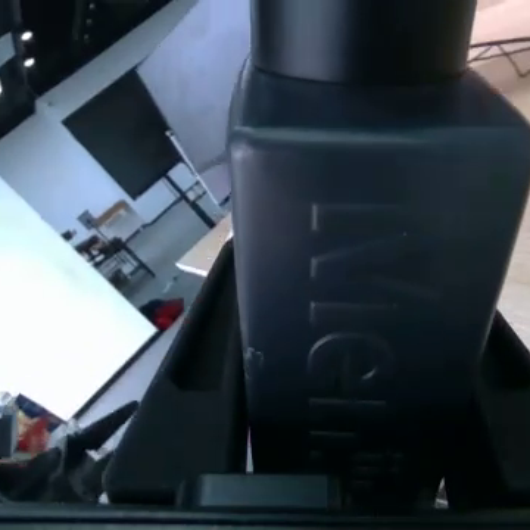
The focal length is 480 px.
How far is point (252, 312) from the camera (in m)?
0.068
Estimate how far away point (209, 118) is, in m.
1.131
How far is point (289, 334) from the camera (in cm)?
6.9
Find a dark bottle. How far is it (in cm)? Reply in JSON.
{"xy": [384, 149], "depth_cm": 5.4}
